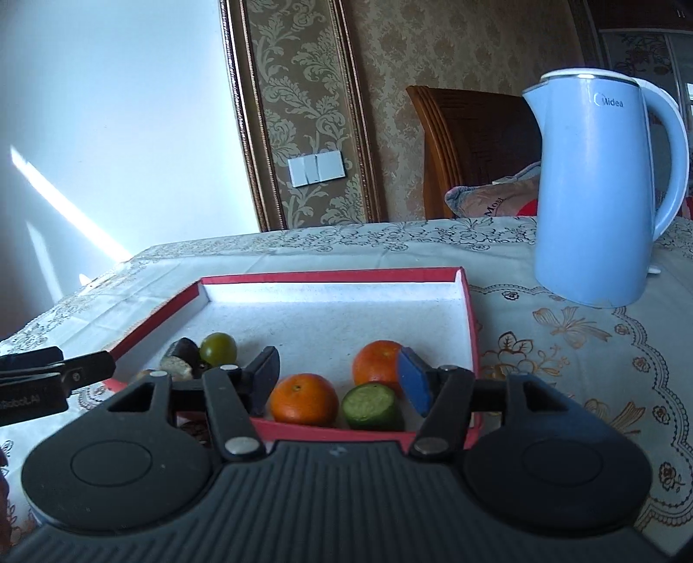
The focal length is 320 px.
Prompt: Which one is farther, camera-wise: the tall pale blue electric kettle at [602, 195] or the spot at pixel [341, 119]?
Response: spot at pixel [341, 119]

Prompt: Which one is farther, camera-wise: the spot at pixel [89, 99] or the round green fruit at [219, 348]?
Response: spot at pixel [89, 99]

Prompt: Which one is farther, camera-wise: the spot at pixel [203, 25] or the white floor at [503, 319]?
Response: spot at pixel [203, 25]

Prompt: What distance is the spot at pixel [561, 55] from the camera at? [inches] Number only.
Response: 55.2

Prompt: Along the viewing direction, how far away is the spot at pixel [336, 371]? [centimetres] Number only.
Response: 24.5

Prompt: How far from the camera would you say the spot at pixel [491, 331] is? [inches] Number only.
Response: 9.9

